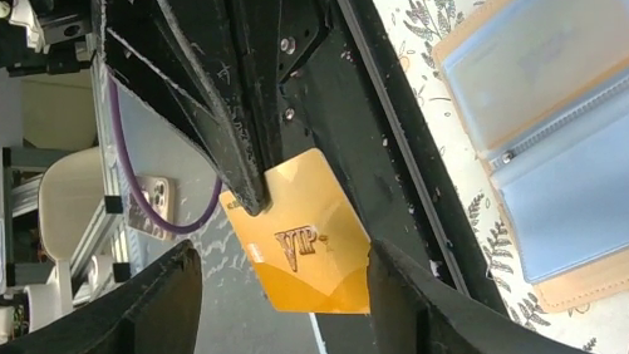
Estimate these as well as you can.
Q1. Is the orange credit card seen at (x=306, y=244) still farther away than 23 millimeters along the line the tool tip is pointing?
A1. No.

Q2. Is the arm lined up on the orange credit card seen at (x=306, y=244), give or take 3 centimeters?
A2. Yes.

